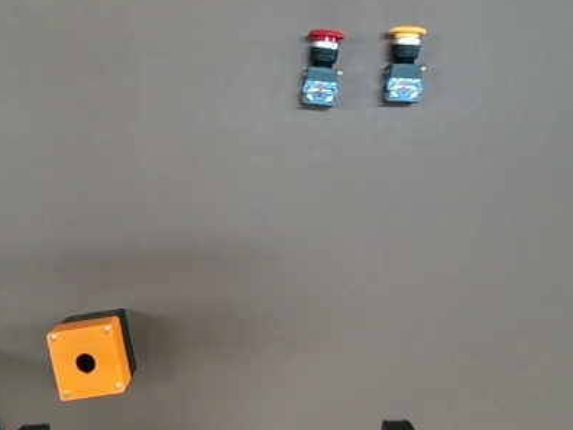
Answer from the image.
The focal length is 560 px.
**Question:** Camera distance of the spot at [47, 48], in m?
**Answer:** 0.606 m.

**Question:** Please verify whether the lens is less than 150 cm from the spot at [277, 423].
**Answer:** Yes.

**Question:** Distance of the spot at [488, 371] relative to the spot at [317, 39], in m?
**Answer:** 0.426 m.

